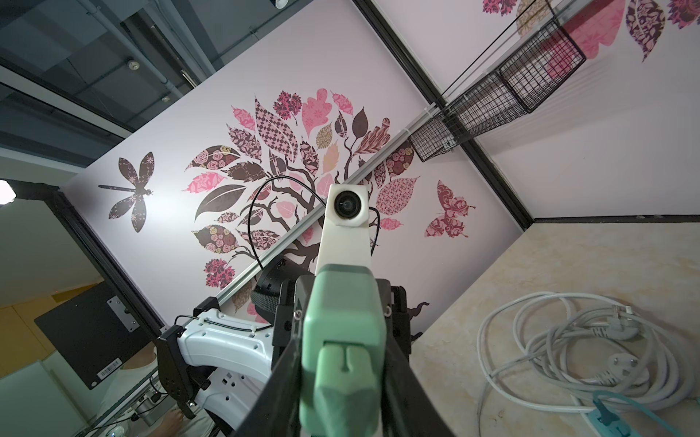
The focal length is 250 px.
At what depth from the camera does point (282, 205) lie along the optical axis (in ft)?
2.407

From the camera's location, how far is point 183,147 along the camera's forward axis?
715mm

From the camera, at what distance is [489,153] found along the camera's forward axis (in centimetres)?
77.4

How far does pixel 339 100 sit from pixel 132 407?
41.87 inches

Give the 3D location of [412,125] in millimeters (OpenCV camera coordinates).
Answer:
(222, -238, 755)

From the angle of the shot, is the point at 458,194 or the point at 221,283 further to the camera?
the point at 458,194

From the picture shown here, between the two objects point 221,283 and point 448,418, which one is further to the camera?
point 221,283

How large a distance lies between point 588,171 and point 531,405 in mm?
497

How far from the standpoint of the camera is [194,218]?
70.8 centimetres

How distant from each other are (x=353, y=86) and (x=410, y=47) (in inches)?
8.25

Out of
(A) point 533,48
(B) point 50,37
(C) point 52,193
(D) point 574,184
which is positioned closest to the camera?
(A) point 533,48

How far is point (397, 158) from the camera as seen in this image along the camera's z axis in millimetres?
778

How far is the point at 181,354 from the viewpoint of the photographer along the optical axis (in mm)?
355

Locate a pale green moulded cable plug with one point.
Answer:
(345, 377)

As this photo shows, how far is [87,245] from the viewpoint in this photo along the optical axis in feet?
2.168

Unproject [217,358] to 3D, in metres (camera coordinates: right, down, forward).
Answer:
(-0.168, 0.194, 0.336)

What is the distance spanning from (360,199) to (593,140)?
624mm

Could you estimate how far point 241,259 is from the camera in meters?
0.714
